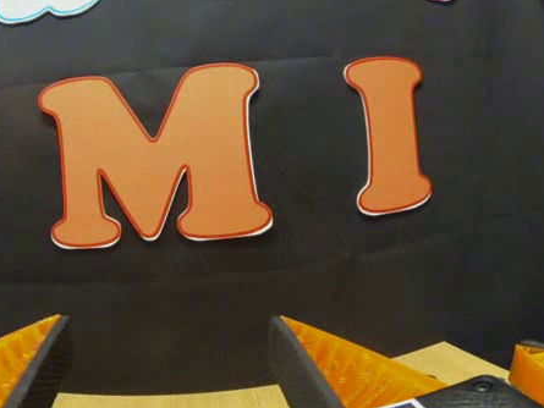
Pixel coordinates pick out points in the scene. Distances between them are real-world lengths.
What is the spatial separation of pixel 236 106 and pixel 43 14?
0.439 metres

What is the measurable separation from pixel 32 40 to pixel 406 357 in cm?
113.6

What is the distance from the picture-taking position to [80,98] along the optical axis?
60.9 centimetres

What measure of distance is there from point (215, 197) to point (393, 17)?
0.564 m

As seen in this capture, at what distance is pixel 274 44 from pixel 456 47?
445mm

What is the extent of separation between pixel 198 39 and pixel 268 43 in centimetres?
13.2

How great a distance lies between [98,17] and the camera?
0.600 metres

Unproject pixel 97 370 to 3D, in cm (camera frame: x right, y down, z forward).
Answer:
(-34.1, 42.2, 71.1)

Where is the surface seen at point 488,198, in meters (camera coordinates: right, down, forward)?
(0.522, 0.006, 0.835)

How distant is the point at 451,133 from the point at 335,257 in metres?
0.387

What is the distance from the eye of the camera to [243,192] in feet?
2.302

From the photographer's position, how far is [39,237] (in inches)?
24.93

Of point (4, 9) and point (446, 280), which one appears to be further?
point (446, 280)

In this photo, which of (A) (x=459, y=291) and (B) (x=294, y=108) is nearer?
(B) (x=294, y=108)

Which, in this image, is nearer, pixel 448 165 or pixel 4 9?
pixel 4 9

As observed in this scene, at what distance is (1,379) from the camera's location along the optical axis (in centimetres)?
8.5

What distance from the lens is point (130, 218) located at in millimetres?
664

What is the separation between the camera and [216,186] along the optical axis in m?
0.689

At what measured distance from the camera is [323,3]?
2.274 ft

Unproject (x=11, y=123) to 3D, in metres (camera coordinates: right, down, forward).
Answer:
(-0.474, -0.159, 0.588)

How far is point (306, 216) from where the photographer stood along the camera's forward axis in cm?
74.4
